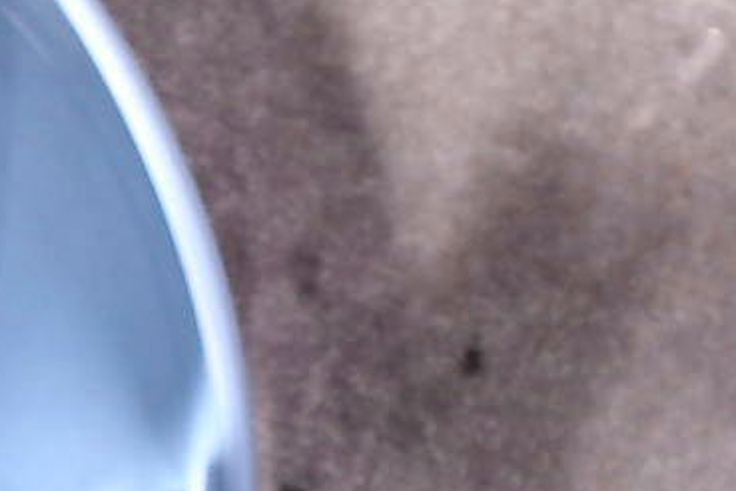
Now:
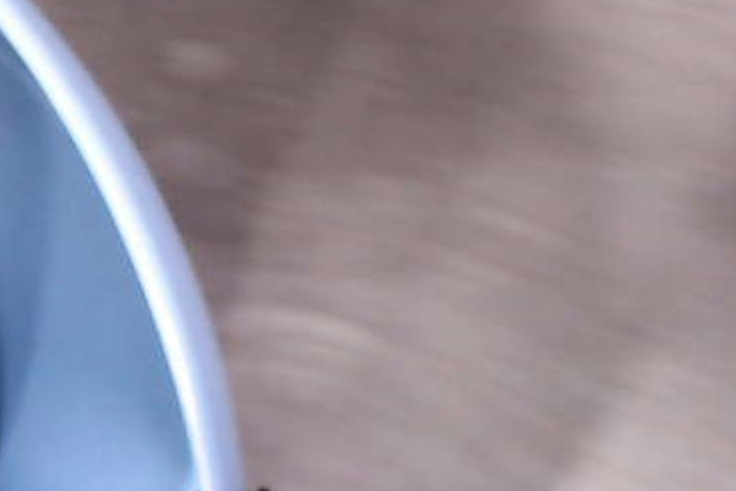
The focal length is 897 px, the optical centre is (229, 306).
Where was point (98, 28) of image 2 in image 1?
out of view
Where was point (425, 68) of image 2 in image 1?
out of view
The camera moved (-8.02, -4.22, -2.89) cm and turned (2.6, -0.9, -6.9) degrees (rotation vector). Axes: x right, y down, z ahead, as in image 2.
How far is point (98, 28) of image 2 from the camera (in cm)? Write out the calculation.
Same point in image 1: out of view, so can't triangulate
Estimated depth ≈ 19.7 cm
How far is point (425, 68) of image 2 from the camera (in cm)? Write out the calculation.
Same point in image 1: out of view, so can't triangulate
Estimated depth ≈ 16.6 cm
